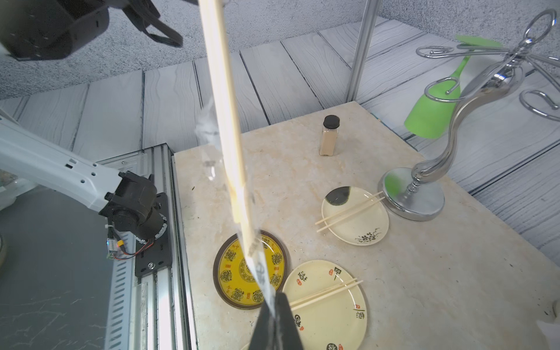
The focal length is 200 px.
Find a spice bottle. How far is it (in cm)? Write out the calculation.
Location: (329, 136)
Endpoints: (326, 155), (332, 115)
Apparent size = √((332 − 326)² + (155 − 115)²) = 40 px
Real size ≈ 10.8 cm
Distance from the camera = focal length × real size ÷ apparent size = 200 × 10.8 ÷ 40 = 54.0 cm
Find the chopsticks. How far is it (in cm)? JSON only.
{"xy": [226, 99], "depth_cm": 6.6}
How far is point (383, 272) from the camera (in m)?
0.391
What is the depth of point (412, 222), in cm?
45.1
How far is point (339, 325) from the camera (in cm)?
33.9
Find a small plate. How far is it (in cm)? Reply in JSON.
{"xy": [360, 224], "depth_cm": 45.2}
